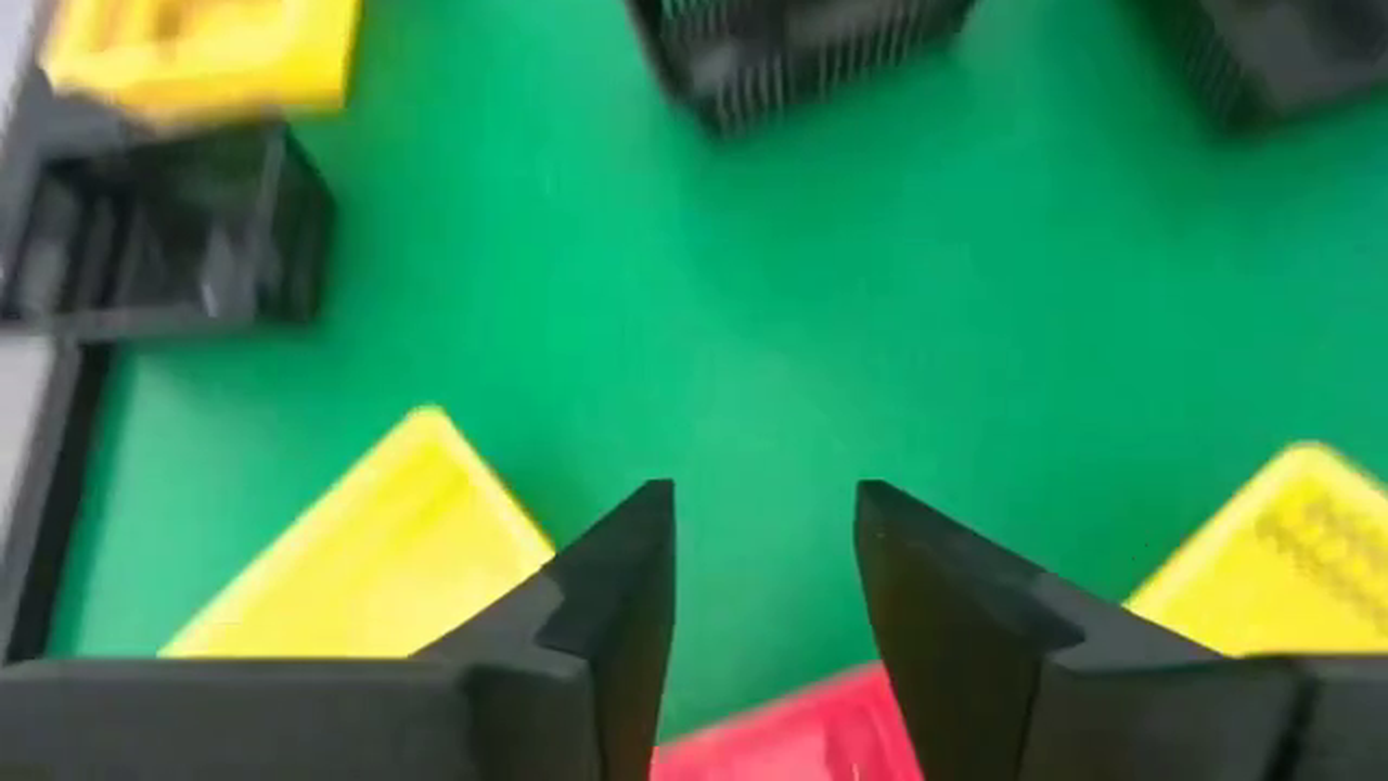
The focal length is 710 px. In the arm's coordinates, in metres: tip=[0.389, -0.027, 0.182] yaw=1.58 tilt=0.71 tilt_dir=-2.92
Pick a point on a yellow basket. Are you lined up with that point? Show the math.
Yellow basket: pixel (417, 543)
Where the gripper would land if lowered straight down: (810, 595)
Gap right in the picture ~ -0.175 m
Gap up in the picture ~ 0.027 m
Picture right, in the arm's axes = (cos(yaw), sin(yaw)) = (cos(1.58), sin(1.58)) = (-0.009, 1.000)
Picture up, in the arm's axes = (-sin(yaw), cos(yaw)) = (-1.000, -0.009)
Move = gap right * picture right + gap up * picture up = -0.175 * (-0.009, 1.000) + 0.027 * (-1.000, -0.009) = (-0.025, -0.175) m
New position = tip + move = (0.389, -0.027) + (-0.025, -0.175) = (0.364, -0.202) m
Distance to move = sqrt((-0.025)**2 + (-0.175)**2) = 0.177 m
Lined up (within 0.02 m)? 0.177 >= 0.02, so no
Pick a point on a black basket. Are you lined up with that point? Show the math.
Black basket: pixel (170, 237)
Where the gripper would land if lowered straight down: (810, 595)
Gap right in the picture ~ -0.349 m
Gap up in the picture ~ 0.202 m
Picture right, in the arm's axes = (cos(yaw), sin(yaw)) = (cos(1.58), sin(1.58)) = (-0.009, 1.000)
Picture up, in the arm's axes = (-sin(yaw), cos(yaw)) = (-1.000, -0.009)
Move = gap right * picture right + gap up * picture up = -0.349 * (-0.009, 1.000) + 0.202 * (-1.000, -0.009) = (-0.199, -0.351) m
New position = tip + move = (0.389, -0.027) + (-0.199, -0.351) = (0.190, -0.378) m
Distance to move = sqrt((-0.199)**2 + (-0.351)**2) = 0.403 m
Lined up (within 0.02 m)? 0.403 >= 0.02, so no
